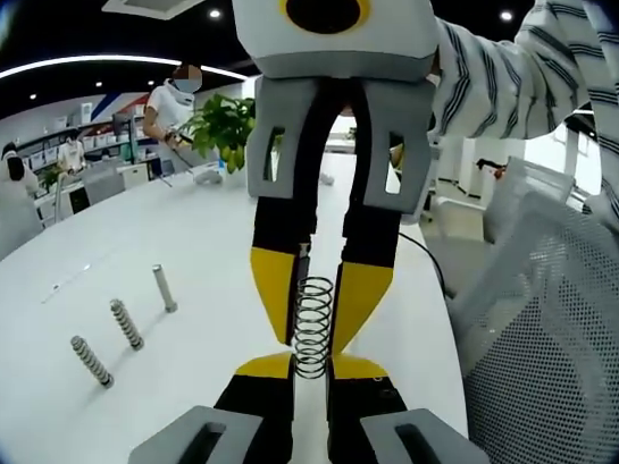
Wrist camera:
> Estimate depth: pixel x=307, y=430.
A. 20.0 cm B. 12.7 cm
B
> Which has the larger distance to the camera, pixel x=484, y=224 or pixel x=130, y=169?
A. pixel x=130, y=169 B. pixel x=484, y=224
A
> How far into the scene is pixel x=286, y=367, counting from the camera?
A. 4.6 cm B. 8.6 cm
B
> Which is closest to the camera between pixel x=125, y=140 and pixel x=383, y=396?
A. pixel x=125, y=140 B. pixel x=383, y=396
B
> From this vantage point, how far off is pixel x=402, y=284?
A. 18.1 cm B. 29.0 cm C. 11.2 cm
B
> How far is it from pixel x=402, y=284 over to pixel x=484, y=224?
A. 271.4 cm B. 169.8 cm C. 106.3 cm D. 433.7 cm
C
